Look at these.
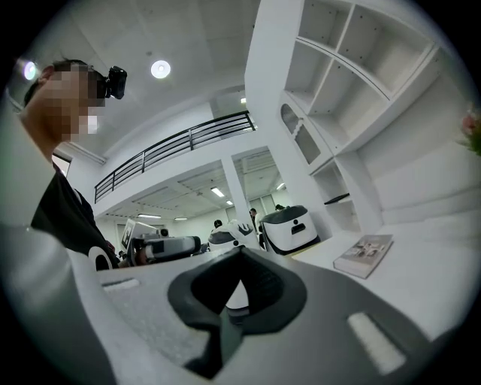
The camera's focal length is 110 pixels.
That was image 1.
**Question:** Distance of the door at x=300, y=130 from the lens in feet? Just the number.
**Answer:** 2.4

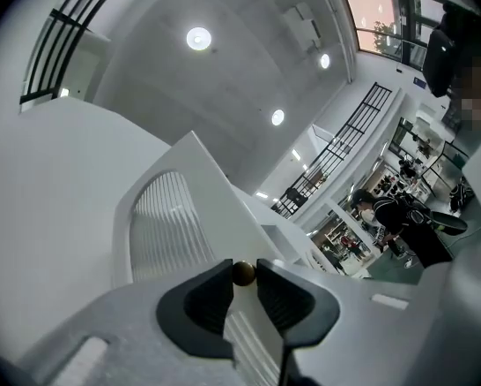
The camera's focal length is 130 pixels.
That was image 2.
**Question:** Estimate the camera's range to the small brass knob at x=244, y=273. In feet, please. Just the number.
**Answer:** 0.3

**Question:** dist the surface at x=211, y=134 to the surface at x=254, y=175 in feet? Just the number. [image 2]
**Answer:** 8.9

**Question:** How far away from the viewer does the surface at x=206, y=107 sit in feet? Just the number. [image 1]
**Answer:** 10.4

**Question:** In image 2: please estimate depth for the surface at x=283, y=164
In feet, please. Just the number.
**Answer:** 19.9

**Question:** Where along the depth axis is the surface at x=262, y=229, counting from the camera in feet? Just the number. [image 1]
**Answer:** 4.7

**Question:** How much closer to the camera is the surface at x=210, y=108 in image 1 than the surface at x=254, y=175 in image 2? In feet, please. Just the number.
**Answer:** 10.1

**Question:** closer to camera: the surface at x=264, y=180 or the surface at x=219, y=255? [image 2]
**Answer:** surface at x=219, y=255

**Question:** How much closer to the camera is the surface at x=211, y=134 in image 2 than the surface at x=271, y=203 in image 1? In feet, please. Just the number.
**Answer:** 2.7

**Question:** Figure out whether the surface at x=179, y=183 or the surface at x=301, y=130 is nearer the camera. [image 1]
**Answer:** surface at x=301, y=130

